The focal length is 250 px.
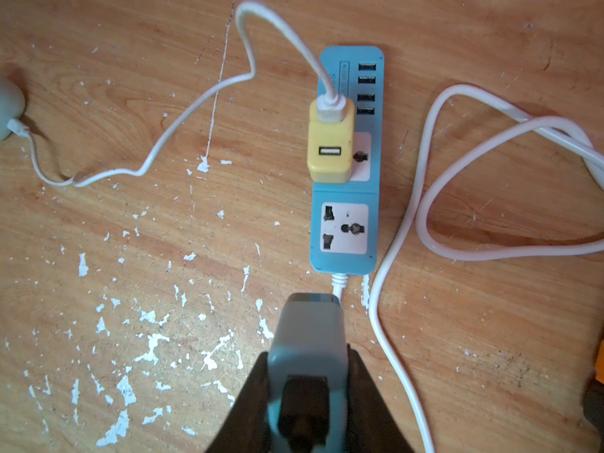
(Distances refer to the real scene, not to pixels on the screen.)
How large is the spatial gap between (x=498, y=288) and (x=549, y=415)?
98 mm

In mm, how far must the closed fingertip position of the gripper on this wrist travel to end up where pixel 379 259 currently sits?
133

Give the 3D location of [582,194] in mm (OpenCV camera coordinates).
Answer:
(227, -24, 197)

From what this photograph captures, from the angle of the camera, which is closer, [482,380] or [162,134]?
[482,380]

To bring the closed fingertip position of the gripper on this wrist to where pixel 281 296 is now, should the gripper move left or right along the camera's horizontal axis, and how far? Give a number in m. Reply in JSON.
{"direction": "left", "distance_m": 0.021}

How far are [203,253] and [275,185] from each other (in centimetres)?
8.5

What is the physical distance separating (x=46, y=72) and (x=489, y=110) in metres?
0.409

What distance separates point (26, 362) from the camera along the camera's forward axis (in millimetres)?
243

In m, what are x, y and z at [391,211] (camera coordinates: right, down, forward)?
(0.076, -0.012, 0.212)

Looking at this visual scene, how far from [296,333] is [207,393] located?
0.627ft

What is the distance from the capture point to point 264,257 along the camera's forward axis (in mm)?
222

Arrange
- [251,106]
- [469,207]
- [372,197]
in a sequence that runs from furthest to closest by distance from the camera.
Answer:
[251,106] > [469,207] > [372,197]

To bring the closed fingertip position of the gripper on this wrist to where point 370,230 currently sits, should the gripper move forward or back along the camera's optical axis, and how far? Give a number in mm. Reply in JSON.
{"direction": "forward", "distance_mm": 88}

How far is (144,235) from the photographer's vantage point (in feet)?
0.769

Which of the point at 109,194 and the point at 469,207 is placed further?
the point at 109,194

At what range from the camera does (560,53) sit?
201 mm

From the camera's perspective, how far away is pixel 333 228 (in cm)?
18.7

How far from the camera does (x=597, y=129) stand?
0.643ft

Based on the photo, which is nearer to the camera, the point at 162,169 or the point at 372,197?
the point at 372,197

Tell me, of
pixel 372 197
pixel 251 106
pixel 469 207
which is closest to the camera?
pixel 372 197

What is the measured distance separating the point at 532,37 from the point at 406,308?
237 mm

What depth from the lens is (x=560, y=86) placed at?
7.87 inches

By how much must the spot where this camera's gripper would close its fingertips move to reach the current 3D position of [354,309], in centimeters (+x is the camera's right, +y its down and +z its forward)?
(4.1, 1.6, 11.7)

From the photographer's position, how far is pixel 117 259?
0.236 metres

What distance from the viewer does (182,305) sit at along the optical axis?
0.229 meters

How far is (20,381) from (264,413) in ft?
1.021

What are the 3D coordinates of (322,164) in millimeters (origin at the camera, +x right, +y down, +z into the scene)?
(12, -33, 143)
